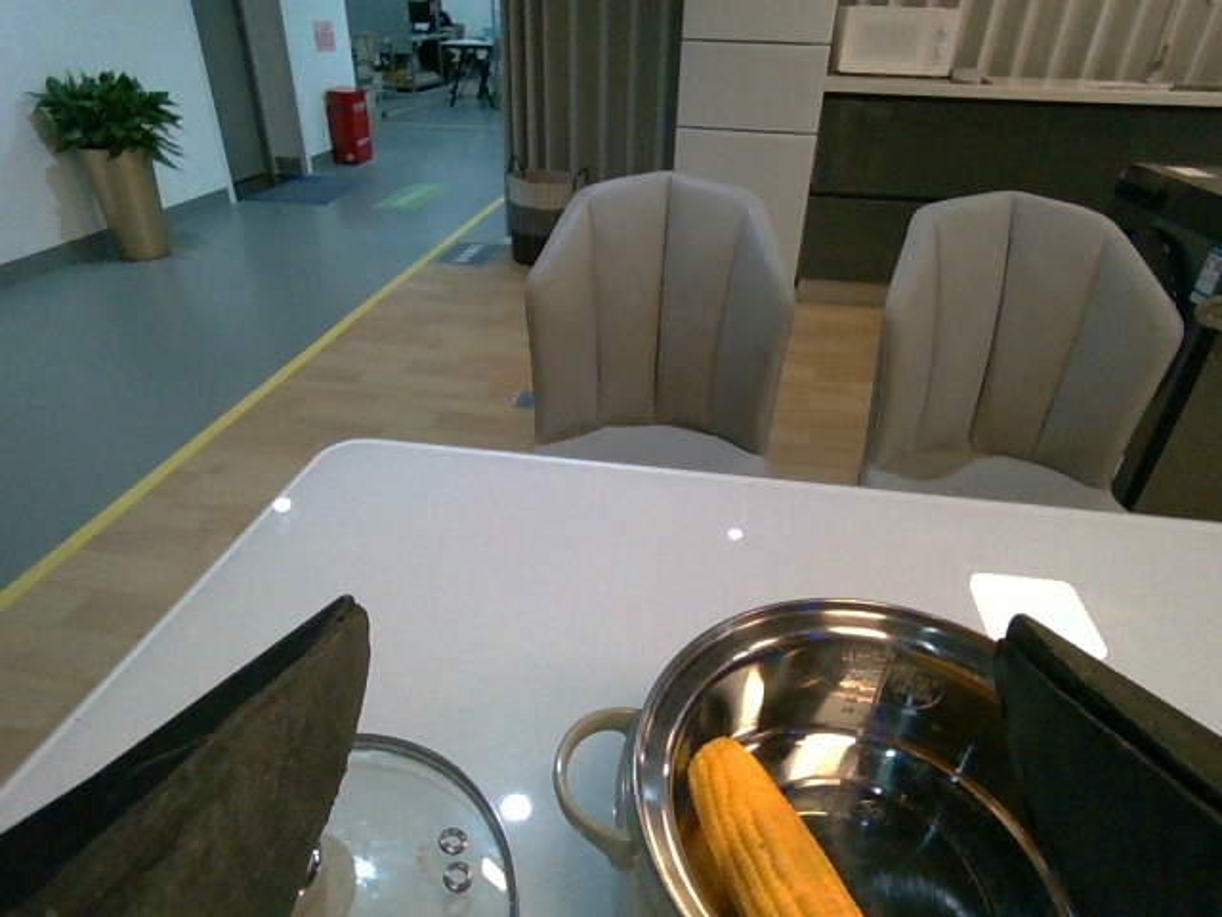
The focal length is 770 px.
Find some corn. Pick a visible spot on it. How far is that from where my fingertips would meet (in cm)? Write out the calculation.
Where the fingertips would meet: pixel (677, 631), depth ≈ 10.2 cm
Corn: pixel (764, 831), depth ≈ 33.1 cm
Forward = object depth - fingertip depth = 33.1 - 10.2 = 22.9 cm
Right of the fingertips ≈ 5.8 cm
Down from the fingertips ≈ 13.6 cm
Straight-line distance = sqrt(forward^2 + right^2 + down^2) = sqrt(22.9^2 + 5.8^2 + 13.6^2) = 27.3 cm
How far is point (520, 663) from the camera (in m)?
0.578
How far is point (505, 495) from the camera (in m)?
0.782
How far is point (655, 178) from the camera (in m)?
1.258
